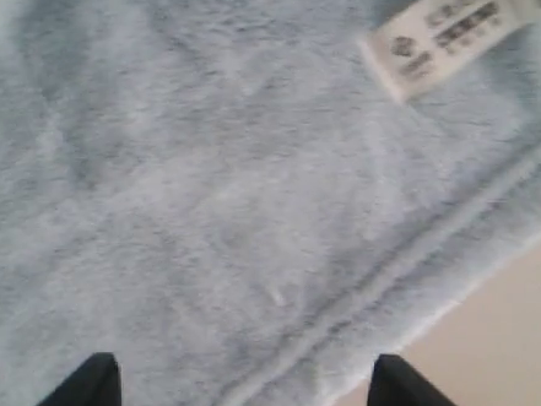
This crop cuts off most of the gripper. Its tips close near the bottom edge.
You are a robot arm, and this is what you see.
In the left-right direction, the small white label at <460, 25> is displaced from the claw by 5.7 cm to the right.
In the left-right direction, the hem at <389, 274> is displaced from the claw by 4.1 cm to the right.
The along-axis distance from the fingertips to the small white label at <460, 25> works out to 7.0 cm.
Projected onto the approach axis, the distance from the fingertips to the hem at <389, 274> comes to 5.8 cm.
